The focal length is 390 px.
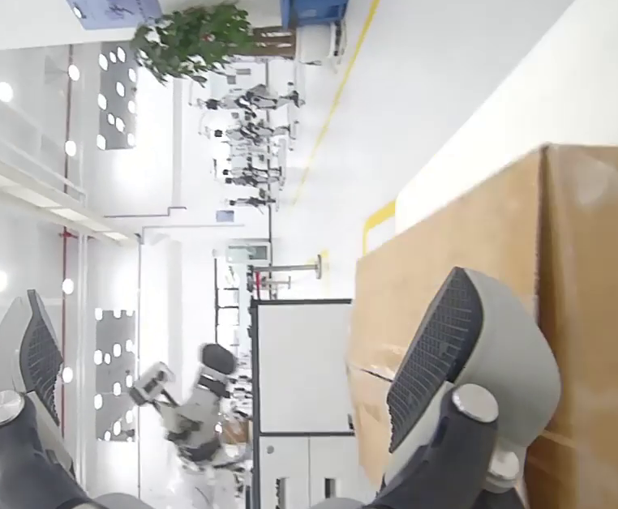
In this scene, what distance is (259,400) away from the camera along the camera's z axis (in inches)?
39.44

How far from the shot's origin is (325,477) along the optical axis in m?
1.009

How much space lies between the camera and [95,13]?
8.960ft

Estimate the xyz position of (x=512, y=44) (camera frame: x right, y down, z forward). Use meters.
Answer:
(0.675, -0.687, 1.411)

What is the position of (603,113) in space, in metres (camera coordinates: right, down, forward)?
(0.241, -0.113, 0.357)

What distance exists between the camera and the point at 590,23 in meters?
0.361

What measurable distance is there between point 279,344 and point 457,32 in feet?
5.008

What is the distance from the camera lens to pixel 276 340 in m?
1.029

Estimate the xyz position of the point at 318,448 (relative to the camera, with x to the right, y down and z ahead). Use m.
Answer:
(0.019, 0.501, 1.011)

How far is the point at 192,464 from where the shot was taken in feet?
1.750

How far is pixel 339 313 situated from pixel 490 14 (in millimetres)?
1270

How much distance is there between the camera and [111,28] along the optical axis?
9.527ft

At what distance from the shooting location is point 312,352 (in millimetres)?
1038

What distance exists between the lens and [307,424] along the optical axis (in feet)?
3.322
